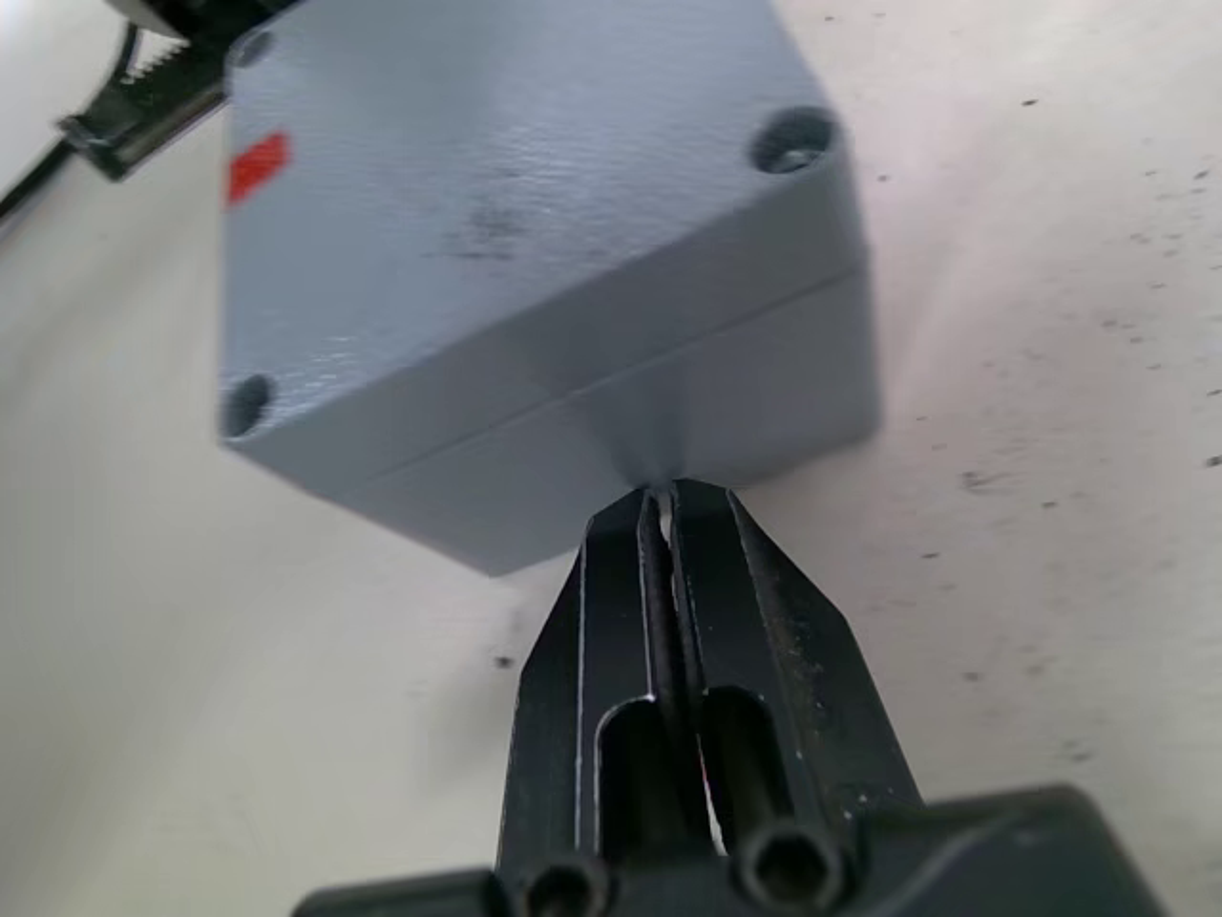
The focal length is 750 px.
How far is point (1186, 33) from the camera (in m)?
0.12
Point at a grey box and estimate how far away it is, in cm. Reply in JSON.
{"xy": [537, 285], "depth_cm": 6.7}
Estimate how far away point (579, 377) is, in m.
0.07
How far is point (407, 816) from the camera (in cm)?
10.5
